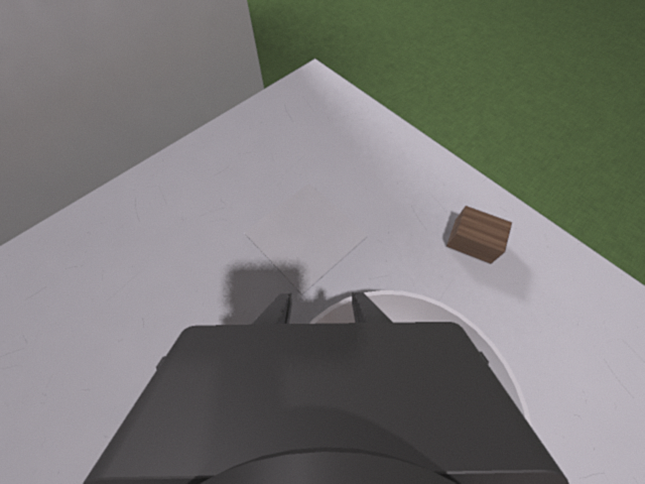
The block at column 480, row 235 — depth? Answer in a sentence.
From the look of it, the block at column 480, row 235 is 27.7 cm from the camera.
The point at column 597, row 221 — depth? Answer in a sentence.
From the look of it, the point at column 597, row 221 is 114.0 cm from the camera.
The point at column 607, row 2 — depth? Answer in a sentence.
From the look of it, the point at column 607, row 2 is 175.3 cm from the camera.
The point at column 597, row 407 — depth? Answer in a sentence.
From the look of it, the point at column 597, row 407 is 24.2 cm from the camera.
